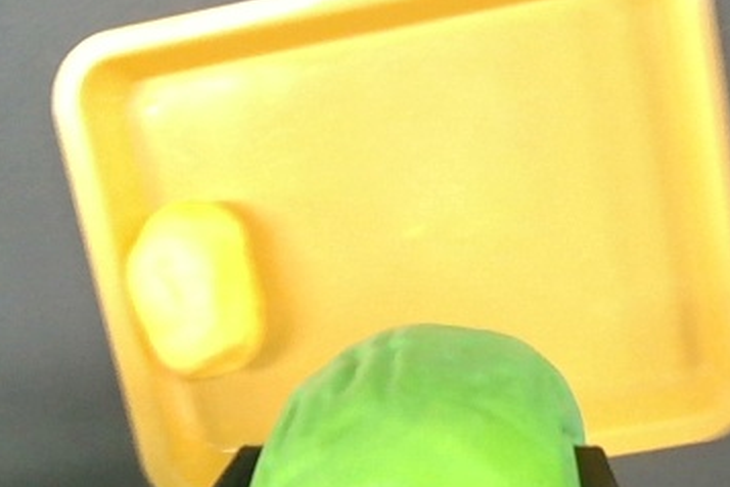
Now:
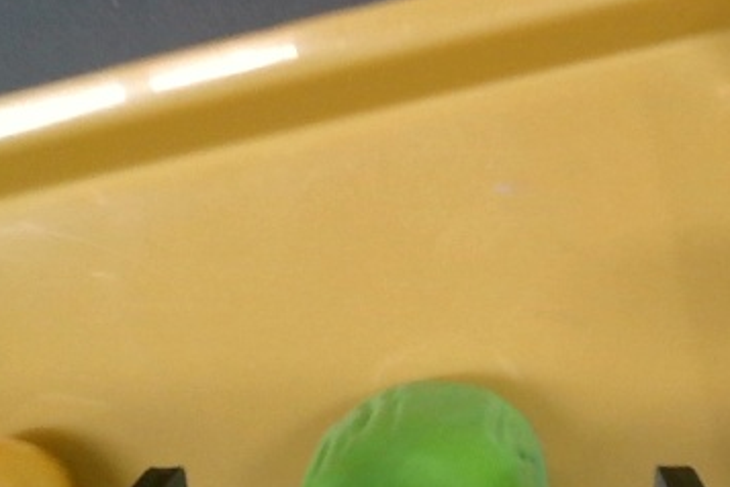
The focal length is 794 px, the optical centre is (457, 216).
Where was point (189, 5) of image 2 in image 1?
out of view
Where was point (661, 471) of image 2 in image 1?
on the gripper
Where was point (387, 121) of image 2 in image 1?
[429, 32]
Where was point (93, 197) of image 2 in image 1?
[259, 69]
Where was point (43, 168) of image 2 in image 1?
[233, 51]
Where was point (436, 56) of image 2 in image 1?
out of view
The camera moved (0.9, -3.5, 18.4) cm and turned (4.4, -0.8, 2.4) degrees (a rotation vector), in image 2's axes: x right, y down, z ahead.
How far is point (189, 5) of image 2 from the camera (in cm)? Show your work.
Same point in image 1: out of view, so can't triangulate
Depth: about 23.3 cm
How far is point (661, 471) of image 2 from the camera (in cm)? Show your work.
Same point in image 1: it moves with the camera, so can't triangulate
Depth: about 14.3 cm
